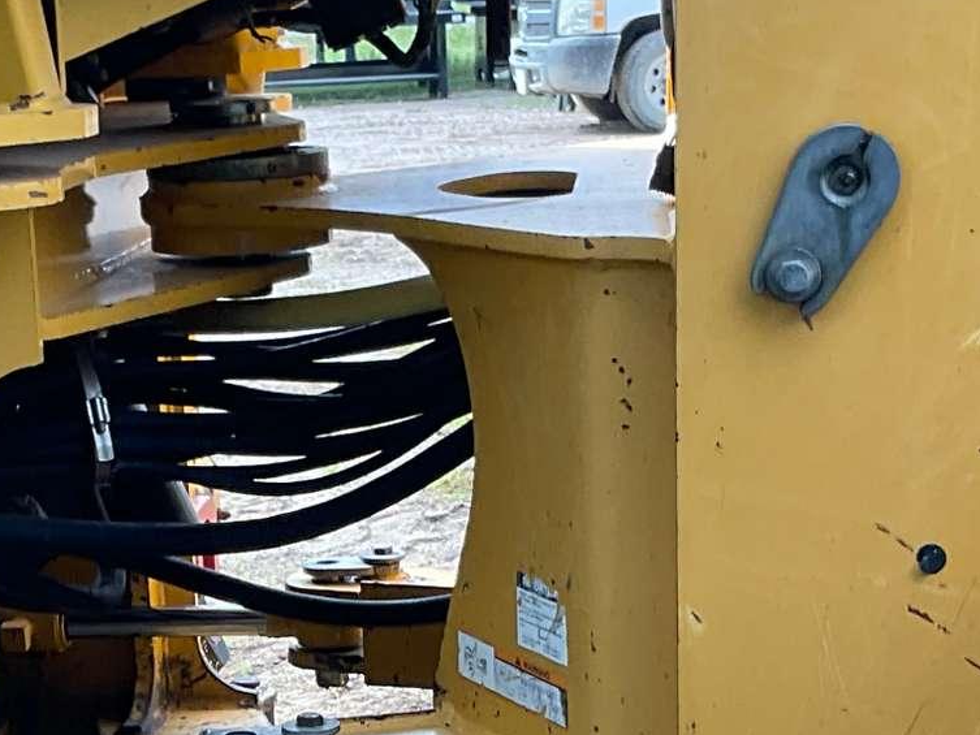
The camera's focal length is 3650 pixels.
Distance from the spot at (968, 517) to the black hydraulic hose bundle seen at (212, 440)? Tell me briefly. Somewhere around 1.04 m.
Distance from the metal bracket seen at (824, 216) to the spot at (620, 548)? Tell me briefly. Somewhere around 0.37 m.
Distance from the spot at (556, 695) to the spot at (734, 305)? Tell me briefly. Somewhere around 0.45 m.
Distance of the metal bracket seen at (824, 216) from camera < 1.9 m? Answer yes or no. no
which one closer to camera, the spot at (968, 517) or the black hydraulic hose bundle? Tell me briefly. That's the spot at (968, 517).
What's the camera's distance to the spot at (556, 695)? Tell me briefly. About 3.27 m from the camera.
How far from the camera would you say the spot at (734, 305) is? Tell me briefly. 2.97 m, roughly.
